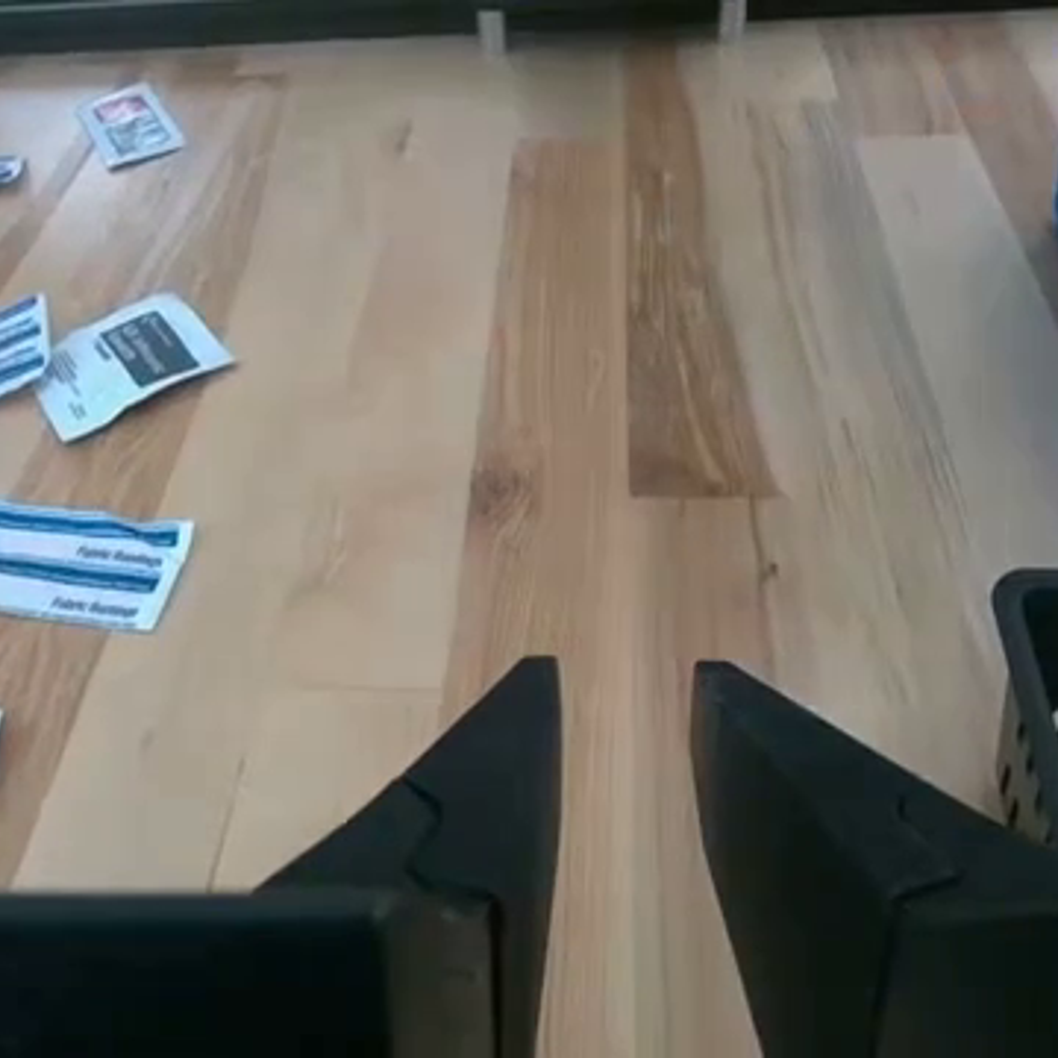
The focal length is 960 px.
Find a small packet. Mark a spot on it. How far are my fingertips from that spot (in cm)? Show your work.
Where the fingertips would meet: pixel (628, 693), depth: about 10.9 cm
Small packet: pixel (145, 348), depth: about 30.9 cm
Ahead = object depth - fingertip depth = 30.9 - 10.9 = 20.0 cm
Right of the fingertips: about -13.7 cm
Down from the fingertips: about -7.7 cm
Straight-line distance = sqrt(ahead^2 + right^2 + down^2) = sqrt(20.0^2 + (-13.7)^2 + (-7.7)^2) = 25.4 cm
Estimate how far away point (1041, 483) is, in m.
0.251
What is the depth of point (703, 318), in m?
0.304
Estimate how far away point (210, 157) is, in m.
0.389
